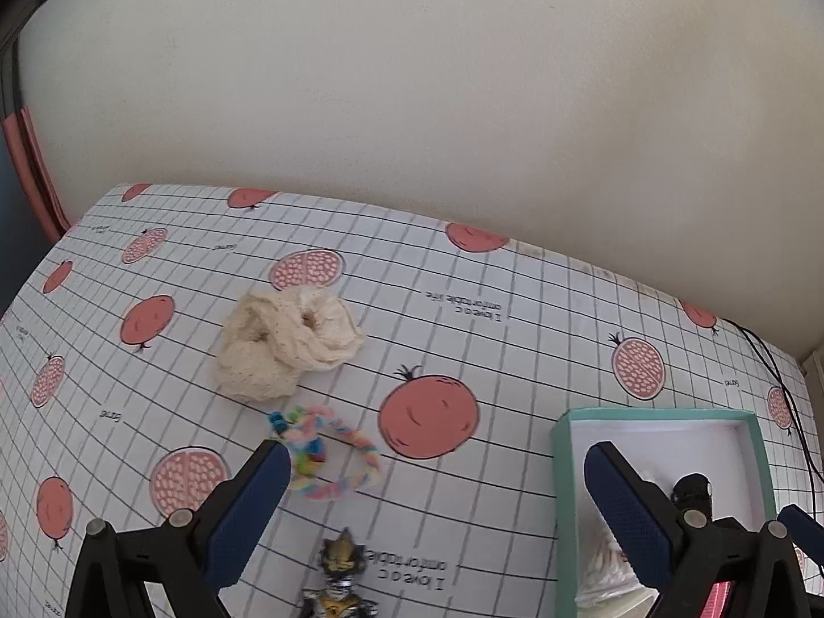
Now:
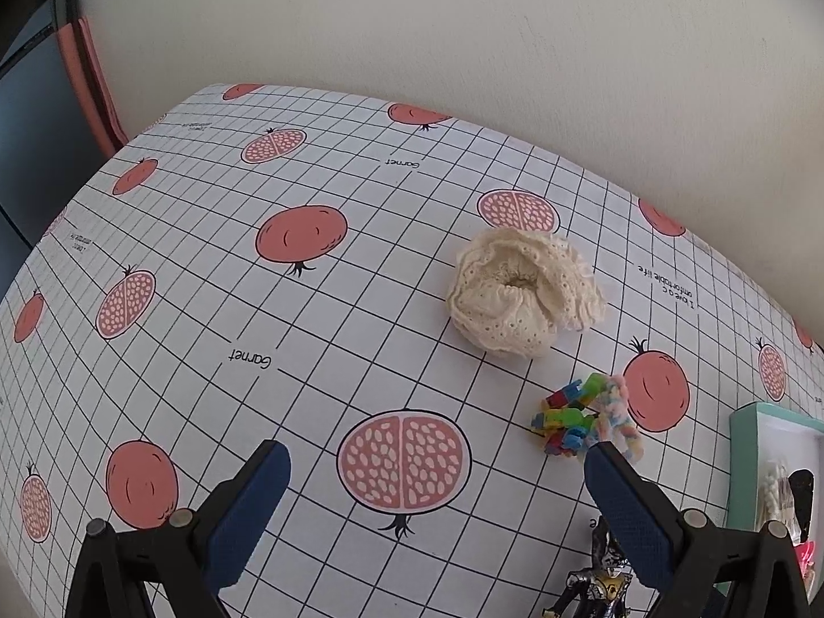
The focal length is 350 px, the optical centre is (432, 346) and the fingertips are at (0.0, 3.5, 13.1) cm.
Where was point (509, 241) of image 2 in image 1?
[249, 304]
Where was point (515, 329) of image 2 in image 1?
[242, 376]
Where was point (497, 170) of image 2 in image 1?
[298, 235]
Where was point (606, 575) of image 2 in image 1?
[327, 596]
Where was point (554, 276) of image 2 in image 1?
[272, 326]
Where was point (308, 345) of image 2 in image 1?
[140, 404]
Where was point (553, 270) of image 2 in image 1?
[272, 321]
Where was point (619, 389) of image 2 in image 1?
[309, 418]
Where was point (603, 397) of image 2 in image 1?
[290, 426]
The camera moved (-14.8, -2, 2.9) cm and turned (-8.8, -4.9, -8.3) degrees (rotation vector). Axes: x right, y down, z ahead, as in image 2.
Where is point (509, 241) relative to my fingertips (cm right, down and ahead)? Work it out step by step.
Match in image 1: (249, 304)
Lens distortion: too large to triangulate
Depth ≈ 19.7 cm
Right of the camera ≈ 4.6 cm
Down from the camera ≈ -6.3 cm
From the fingertips = (right, down, depth) - fingertips = (4.6, -6.3, 19.7) - (0.0, 3.5, 13.1) = (4.6, -9.8, 6.6) cm
Between the fingers? no
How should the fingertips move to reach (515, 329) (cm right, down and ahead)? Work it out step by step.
Match in image 1: (242, 376)
Lens distortion: too large to triangulate
Depth ≈ 18.1 cm
Right of the camera = (x - centre x) × depth / focal length = (515 - 432) × 18.1 / 350 = 4.3 cm
Down from the camera = (y - centre y) × depth / focal length = (329 - 346) × 18.1 / 350 = -0.9 cm
From the fingertips = (right, down, depth) - fingertips = (4.3, -0.9, 18.1) - (0.0, 3.5, 13.1) = (4.3, -4.4, 5.0) cm
Between the fingers? no
